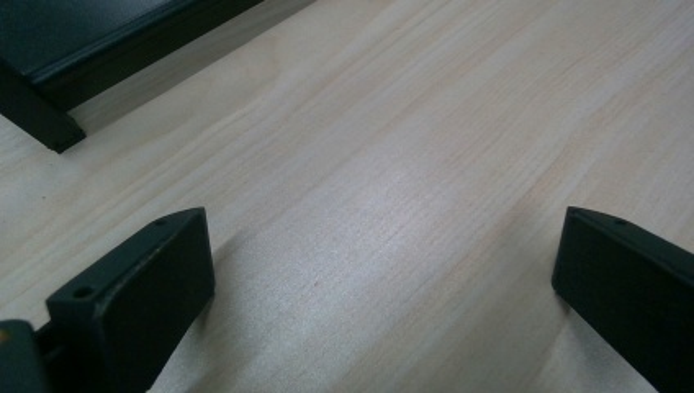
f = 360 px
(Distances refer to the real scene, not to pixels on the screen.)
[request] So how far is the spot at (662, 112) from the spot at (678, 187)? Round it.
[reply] Roughly 4 centimetres.
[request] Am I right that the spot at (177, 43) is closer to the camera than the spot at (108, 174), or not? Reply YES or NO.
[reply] NO.
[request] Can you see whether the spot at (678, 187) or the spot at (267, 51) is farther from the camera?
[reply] The spot at (267, 51).
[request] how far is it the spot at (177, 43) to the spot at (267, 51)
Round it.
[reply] Roughly 4 centimetres.
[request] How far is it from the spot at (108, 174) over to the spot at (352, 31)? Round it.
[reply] Roughly 12 centimetres.
